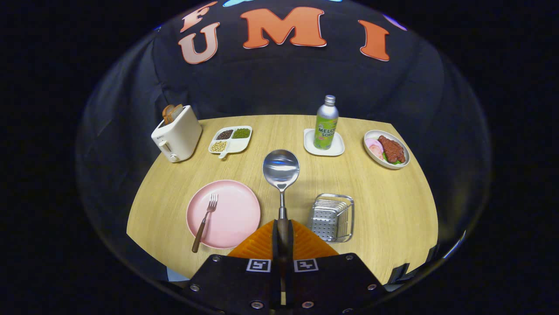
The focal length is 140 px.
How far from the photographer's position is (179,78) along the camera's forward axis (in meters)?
0.529

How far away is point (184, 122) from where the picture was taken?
1.359 ft

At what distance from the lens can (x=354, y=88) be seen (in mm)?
499

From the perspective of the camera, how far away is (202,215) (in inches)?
11.99

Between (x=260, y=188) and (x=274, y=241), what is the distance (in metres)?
0.274

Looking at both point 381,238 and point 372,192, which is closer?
point 381,238

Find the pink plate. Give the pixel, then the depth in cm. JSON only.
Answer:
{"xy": [236, 215], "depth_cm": 30.9}

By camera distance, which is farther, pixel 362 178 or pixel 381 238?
pixel 362 178

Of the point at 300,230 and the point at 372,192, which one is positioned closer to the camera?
the point at 300,230

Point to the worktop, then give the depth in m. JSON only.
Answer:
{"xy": [174, 210], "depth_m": 0.315}

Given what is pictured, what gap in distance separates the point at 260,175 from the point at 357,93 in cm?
58.4

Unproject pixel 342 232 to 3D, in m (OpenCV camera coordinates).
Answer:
(0.118, 0.160, 0.238)

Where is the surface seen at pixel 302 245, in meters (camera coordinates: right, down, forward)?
(0.015, 0.070, 0.090)

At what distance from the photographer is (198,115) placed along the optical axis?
2.620ft

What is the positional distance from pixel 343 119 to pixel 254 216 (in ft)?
1.794

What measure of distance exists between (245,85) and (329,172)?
23.27 inches

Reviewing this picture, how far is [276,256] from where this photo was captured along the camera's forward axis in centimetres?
7.6

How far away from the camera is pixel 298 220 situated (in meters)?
0.298

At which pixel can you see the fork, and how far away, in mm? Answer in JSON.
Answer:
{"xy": [204, 222], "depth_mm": 270}

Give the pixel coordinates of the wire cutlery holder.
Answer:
(333, 216)

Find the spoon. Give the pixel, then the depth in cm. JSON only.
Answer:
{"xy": [281, 169], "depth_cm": 16.0}

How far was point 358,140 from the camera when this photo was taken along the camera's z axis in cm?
46.0

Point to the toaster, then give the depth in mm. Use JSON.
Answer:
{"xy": [177, 139], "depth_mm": 377}
